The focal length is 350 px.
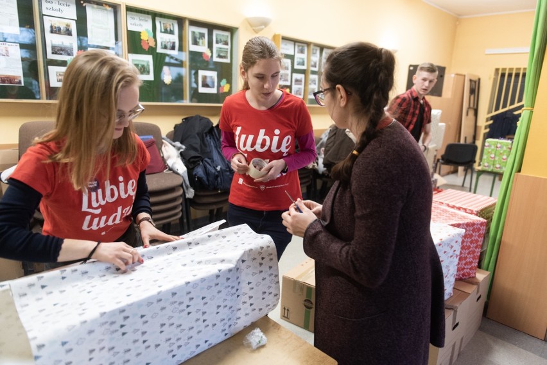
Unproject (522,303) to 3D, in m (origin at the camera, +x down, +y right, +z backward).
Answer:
(0.76, 1.56, -2.21)

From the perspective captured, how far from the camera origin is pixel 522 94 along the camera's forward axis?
689 cm

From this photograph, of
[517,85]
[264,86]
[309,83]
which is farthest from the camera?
[517,85]

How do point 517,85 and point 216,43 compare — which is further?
point 517,85

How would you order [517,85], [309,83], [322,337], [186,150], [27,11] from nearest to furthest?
[322,337] → [27,11] → [186,150] → [309,83] → [517,85]

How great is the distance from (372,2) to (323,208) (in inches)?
201

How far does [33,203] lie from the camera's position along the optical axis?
0.93 metres

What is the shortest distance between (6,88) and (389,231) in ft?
8.82

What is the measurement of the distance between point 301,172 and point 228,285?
3.04 meters

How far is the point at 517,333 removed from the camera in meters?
2.22

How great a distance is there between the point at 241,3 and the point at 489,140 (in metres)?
3.40

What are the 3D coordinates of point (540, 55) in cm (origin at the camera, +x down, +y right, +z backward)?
(-73, 152, -202)

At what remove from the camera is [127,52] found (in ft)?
9.39

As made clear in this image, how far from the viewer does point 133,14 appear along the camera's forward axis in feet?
9.29

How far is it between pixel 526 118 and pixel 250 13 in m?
2.72

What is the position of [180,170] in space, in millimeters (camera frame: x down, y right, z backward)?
(-95, -772, -2918)

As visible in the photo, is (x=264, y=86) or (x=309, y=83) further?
(x=309, y=83)

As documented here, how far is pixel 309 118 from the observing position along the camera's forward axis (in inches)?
64.6

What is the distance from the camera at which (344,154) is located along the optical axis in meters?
3.68

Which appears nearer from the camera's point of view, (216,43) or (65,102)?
(65,102)

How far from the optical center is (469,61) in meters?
7.30

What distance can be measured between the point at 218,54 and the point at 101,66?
2690 mm

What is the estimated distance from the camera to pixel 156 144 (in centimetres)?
298
